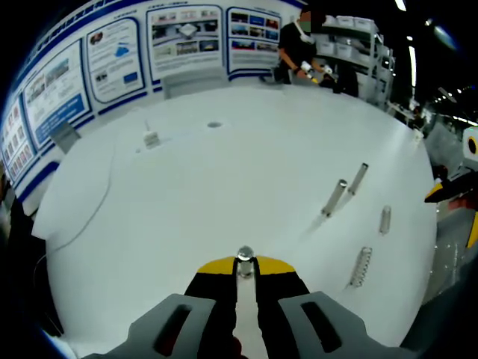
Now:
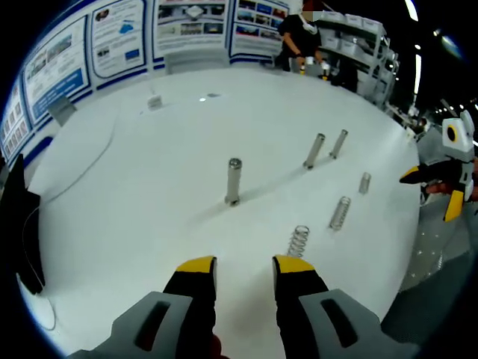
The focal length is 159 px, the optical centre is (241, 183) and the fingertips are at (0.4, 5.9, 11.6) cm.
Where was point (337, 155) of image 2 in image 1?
[355, 191]
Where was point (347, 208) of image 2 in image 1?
[369, 260]
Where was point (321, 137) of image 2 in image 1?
[342, 185]
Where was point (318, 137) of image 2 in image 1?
[339, 184]
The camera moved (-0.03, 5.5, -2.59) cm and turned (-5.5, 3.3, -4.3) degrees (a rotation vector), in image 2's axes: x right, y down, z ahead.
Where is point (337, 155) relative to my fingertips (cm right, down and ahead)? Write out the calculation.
In image 1: (355, 191)
Lens distortion: too large to triangulate
Depth by eye: about 25.8 cm
Right of the camera: about 18.0 cm
Down from the camera: about -5.1 cm
From the fingertips = (right, down, depth) - fingertips = (18.0, -5.1, 25.8) - (0.4, 5.9, 11.6) = (17.6, -11.0, 14.2) cm
Between the fingers? no
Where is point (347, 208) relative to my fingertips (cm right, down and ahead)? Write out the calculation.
In image 1: (369, 260)
Lens distortion: too large to triangulate
Depth by eye: about 17.2 cm
Right of the camera: about 13.8 cm
Down from the camera: about 3.3 cm
From the fingertips = (right, down, depth) - fingertips = (13.8, 3.3, 17.2) - (0.4, 5.9, 11.6) = (13.4, -2.6, 5.6) cm
Between the fingers? no
